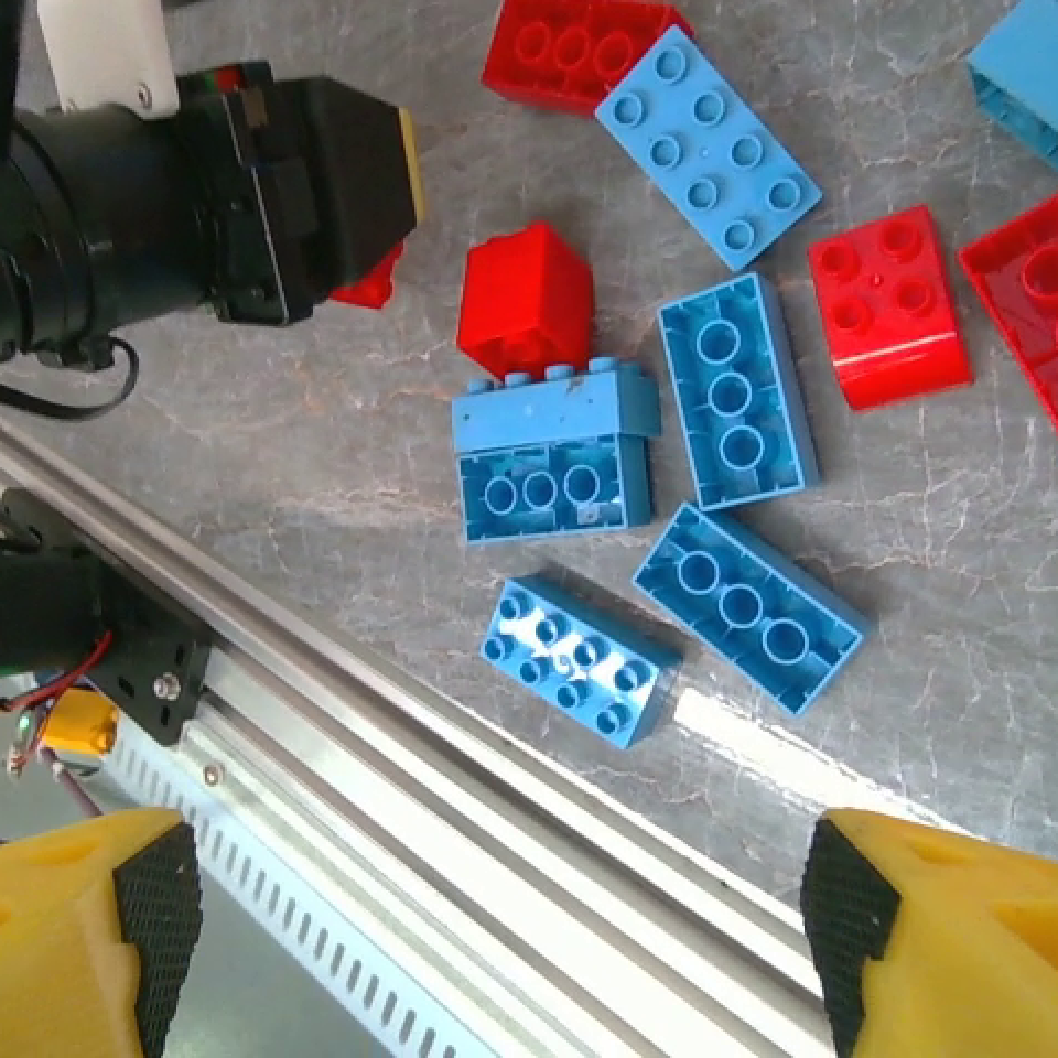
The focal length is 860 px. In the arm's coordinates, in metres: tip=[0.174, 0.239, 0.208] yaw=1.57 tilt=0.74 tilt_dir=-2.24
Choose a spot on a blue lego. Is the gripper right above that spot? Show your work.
Blue lego: pixel (743, 600)
Where the gripper would land: (887, 630)
Gap right in the picture ≈ -0.037 m
Gap up in the picture ≈ 0.008 m
Picture right, in the arm's axes = (cos(yaw), sin(yaw)) = (cos(1.57), sin(1.57)) = (0.001, 1.000)
Picture up, in the arm's axes = (-sin(yaw), cos(yaw)) = (-1.000, 0.001)
Move = gap right × picture right + gap up × picture up = -0.037 × (0.001, 1.000) + 0.008 × (-1.000, 0.001) = (-0.008, -0.037) m
Goal = tip + move = (0.174, 0.239) + (-0.008, -0.037) = (0.166, 0.202) m
Distance to move = √((-0.008)² + (-0.037)²) = 0.038 m
Lined up (within 0.02 m)? 0.038 ≥ 0.02, so no
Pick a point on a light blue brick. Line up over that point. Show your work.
Light blue brick: pixel (748, 446)
Where the gripper would land: (887, 630)
Gap right in the picture ≈ -0.036 m
Gap up in the picture ≈ 0.054 m
Picture right, in the arm's axes = (cos(yaw), sin(yaw)) = (cos(1.57), sin(1.57)) = (0.001, 1.000)
Picture up, in the arm's axes = (-sin(yaw), cos(yaw)) = (-1.000, 0.001)
Move = gap right × picture right + gap up × picture up = -0.036 × (0.001, 1.000) + 0.054 × (-1.000, 0.001) = (-0.054, -0.036) m
Goal = tip + move = (0.174, 0.239) + (-0.054, -0.036) = (0.120, 0.203) m
Distance to move = √((-0.054)² + (-0.036)²) = 0.065 m
Lined up already (within 0.02 m)? 0.065 ≥ 0.02, so no
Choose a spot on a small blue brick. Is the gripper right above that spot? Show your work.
Small blue brick: pixel (675, 111)
Where the gripper would land: (887, 630)
Gap right in the picture ≈ -0.050 m
Gap up in the picture ≈ 0.149 m
Picture right, in the arm's axes = (cos(yaw), sin(yaw)) = (cos(1.57), sin(1.57)) = (0.001, 1.000)
Picture up, in the arm's axes = (-sin(yaw), cos(yaw)) = (-1.000, 0.001)
Move = gap right × picture right + gap up × picture up = -0.050 × (0.001, 1.000) + 0.149 × (-1.000, 0.001) = (-0.149, -0.050) m
Goal = tip + move = (0.174, 0.239) + (-0.149, -0.050) = (0.025, 0.189) m
Distance to move = √((-0.149)² + (-0.050)²) = 0.157 m
Lined up (within 0.02 m)? 0.157 ≥ 0.02, so no
